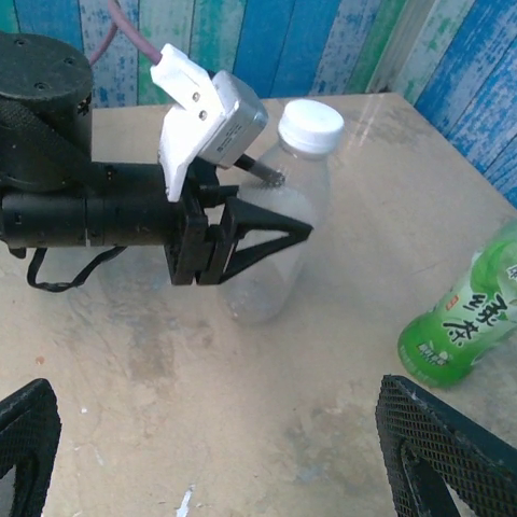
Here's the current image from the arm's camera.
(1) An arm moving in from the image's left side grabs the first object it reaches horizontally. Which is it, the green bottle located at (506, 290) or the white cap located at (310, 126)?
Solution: the white cap
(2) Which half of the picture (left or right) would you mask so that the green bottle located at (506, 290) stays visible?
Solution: left
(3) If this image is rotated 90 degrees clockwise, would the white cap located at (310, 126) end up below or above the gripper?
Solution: below
